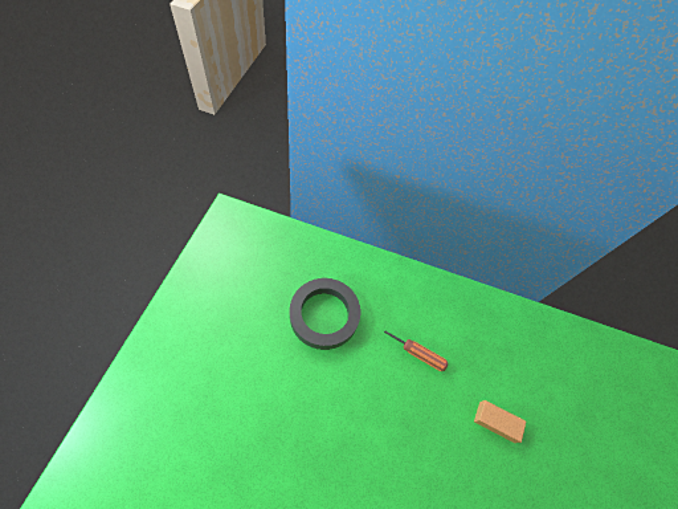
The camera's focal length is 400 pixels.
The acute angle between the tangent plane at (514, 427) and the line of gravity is 90°.
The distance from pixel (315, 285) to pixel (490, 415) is 321 millimeters.
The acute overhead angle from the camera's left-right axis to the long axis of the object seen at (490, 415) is 26°.
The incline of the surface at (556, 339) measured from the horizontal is 0°.
